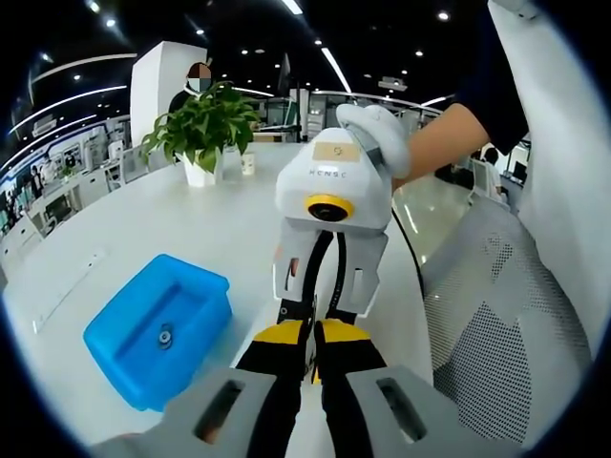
> Is the point at 350,238 more than 4 in from where the picture was taken?
yes
> Is the point at 351,208 more than 7 in from where the picture was taken?
no
> Is the point at 366,186 more than 2 in from where the picture was taken?
yes
> Is the point at 150,289 more than 4 in from where the picture was taken?
yes
> Is the point at 306,94 more than 400 in from where the picture was taken?
no
